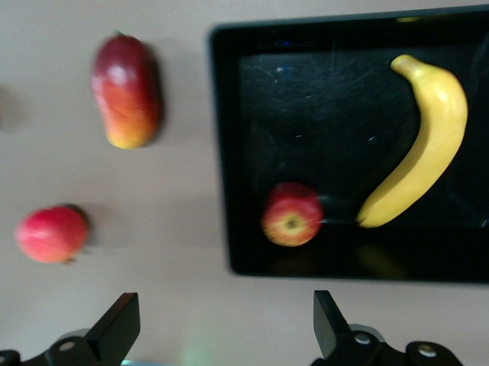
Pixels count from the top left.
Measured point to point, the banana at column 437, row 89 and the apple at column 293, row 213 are 19 centimeters apart.
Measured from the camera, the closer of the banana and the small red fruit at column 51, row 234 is the banana.
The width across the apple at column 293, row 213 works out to 6 centimeters.
